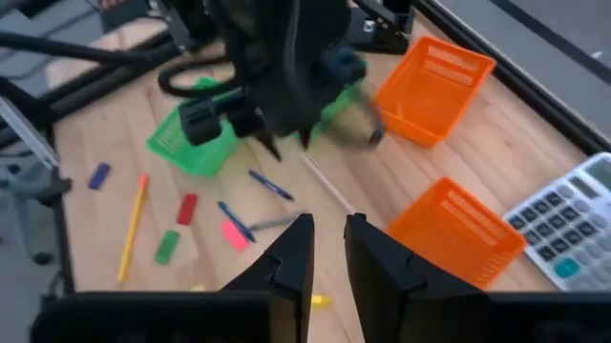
**Question:** Does the gripper overshoot the black pen at pixel (x=258, y=176) with its fingertips when it advances 670 mm in its pointing direction?
**Answer:** yes

**Question:** quick one: does the black pen at pixel (x=258, y=176) have to move left or right to line up with the gripper?
**Answer:** right

**Question:** In the wrist camera's frame, what's the left/right, up/down and forward/back translation from the black pen at pixel (x=258, y=176) to the pale thin stick at pixel (x=306, y=158)? I need it in millimetres. Use signs: + is right and up and forward.
**Answer:** [76, 28, 0]

